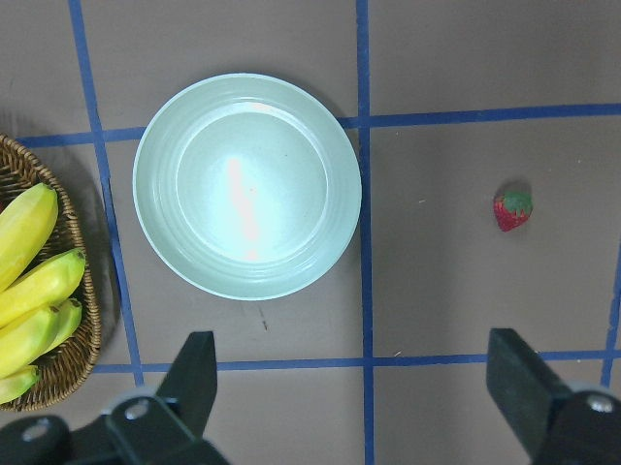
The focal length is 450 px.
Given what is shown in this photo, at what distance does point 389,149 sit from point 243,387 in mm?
281

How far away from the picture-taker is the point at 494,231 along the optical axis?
41.7 cm

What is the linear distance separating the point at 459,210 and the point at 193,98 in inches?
9.88

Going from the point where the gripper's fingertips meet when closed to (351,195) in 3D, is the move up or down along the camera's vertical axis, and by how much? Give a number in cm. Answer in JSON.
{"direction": "up", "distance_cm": 6.9}

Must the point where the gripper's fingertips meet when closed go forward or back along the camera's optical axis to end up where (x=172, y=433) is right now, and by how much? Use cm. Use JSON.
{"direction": "back", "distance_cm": 7.1}

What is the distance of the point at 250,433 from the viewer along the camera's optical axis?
483mm

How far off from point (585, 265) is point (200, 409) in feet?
1.348

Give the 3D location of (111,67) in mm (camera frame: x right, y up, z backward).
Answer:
(-178, 141, -388)

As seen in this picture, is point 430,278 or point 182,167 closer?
point 182,167

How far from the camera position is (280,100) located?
375mm

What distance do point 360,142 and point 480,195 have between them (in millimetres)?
119

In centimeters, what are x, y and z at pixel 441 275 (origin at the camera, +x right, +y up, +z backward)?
(11.6, -4.2, -43.0)

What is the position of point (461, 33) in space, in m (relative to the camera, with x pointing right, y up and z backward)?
(0.118, 0.163, -0.374)

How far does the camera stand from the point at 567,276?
0.428m

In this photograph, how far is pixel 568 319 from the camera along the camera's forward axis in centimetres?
43.9

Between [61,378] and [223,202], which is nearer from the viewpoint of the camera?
[223,202]

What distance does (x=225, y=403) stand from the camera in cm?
47.4

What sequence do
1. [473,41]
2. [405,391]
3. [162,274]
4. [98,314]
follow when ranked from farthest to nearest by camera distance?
[405,391] > [162,274] > [98,314] > [473,41]

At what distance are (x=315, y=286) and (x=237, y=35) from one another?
23.3cm

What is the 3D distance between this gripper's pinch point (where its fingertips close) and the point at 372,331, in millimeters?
298

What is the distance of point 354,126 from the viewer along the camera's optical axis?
1.296 ft

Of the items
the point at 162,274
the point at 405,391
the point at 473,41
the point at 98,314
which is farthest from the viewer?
the point at 405,391

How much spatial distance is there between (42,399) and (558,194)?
522 mm

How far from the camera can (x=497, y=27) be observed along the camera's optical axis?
0.372 meters

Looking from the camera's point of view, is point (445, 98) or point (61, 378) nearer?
point (445, 98)

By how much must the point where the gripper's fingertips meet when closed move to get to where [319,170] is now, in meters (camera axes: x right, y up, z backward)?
(-0.010, 0.092, -0.238)

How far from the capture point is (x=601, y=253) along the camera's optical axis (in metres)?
0.421
